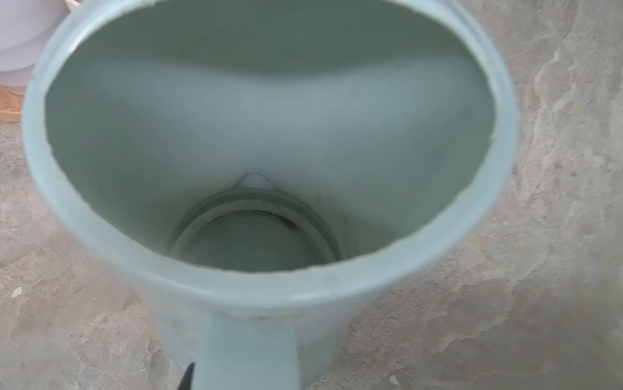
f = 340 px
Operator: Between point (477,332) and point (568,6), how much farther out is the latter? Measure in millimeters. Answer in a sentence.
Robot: Point (568,6) sits deeper in the scene than point (477,332), by 181 mm.
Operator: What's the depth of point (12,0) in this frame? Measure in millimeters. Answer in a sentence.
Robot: The camera sees point (12,0) at a depth of 225 mm.
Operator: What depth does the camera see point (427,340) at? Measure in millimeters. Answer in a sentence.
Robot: In camera coordinates, point (427,340) has a depth of 279 mm.
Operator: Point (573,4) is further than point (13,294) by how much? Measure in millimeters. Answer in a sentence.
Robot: Relative to point (13,294), point (573,4) is further back by 239 mm.
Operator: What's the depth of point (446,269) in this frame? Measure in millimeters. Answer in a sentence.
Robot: The range from the camera to point (446,269) is 305 mm.
